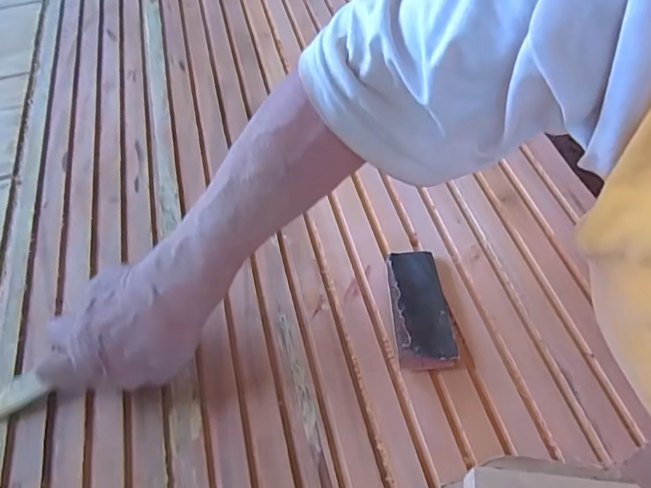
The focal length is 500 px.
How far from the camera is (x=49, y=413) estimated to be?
1.408ft

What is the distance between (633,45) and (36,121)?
2.284ft

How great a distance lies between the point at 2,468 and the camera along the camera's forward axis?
1.332ft

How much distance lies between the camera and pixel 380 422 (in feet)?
1.334

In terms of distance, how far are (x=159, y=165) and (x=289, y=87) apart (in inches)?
11.68

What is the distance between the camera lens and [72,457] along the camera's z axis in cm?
41.1

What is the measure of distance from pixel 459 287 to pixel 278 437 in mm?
211

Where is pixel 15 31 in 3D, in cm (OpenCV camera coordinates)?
(-49.7, -34.0, 80.1)

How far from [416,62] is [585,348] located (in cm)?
29.3

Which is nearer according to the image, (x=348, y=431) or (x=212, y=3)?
(x=348, y=431)

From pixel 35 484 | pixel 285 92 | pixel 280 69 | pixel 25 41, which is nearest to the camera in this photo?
pixel 285 92

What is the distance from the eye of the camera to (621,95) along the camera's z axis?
0.232 m

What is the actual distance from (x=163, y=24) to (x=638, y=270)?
745 mm

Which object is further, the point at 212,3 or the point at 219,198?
the point at 212,3

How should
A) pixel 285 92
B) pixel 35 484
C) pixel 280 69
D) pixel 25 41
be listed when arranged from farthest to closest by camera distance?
pixel 25 41, pixel 280 69, pixel 35 484, pixel 285 92

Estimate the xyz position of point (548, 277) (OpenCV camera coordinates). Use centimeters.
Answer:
(21.1, 3.1, 47.4)

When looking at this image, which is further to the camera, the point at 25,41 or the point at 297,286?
the point at 25,41

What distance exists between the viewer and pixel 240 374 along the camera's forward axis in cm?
44.3

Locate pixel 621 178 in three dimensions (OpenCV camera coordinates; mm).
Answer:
(159, -35, 268)

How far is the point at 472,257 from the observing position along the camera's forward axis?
1.602 feet

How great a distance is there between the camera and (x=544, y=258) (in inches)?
19.17

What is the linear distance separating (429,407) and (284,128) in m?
0.249

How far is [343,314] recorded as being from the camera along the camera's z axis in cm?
46.4
